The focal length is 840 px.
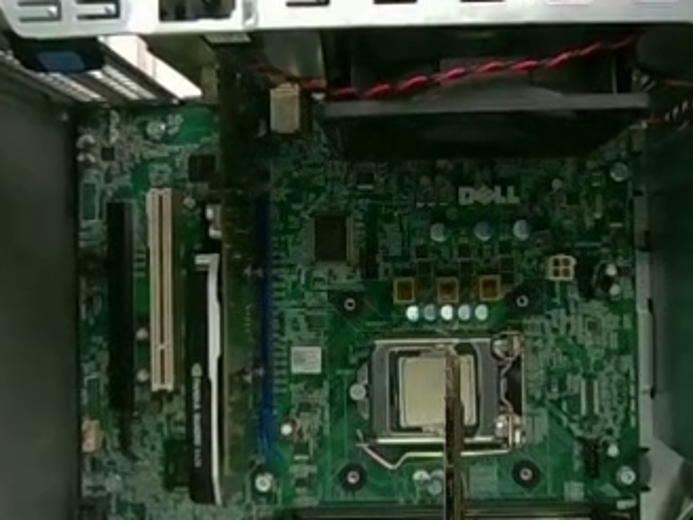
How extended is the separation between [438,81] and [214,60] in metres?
0.100

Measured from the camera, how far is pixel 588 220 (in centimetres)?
36.1

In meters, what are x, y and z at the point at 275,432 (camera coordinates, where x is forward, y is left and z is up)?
(0.369, 0.030, -0.075)

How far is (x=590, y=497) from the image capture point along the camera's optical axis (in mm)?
357

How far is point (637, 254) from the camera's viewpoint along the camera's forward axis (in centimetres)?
36.3

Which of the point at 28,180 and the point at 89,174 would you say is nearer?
the point at 28,180

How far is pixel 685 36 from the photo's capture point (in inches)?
8.69

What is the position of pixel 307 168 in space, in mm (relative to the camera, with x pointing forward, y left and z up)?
(372, 17, 41)

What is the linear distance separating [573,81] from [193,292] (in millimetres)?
153

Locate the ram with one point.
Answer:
(455, 438)

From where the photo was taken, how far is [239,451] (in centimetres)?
31.5

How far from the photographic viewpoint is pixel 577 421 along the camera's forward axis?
0.359 metres

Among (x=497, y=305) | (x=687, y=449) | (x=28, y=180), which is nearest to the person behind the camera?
(x=687, y=449)

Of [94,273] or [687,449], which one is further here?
[94,273]

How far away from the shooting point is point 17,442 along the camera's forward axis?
32.6cm

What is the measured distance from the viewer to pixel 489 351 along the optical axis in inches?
14.16

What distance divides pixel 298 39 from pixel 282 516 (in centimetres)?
22.2

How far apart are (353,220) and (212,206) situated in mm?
83
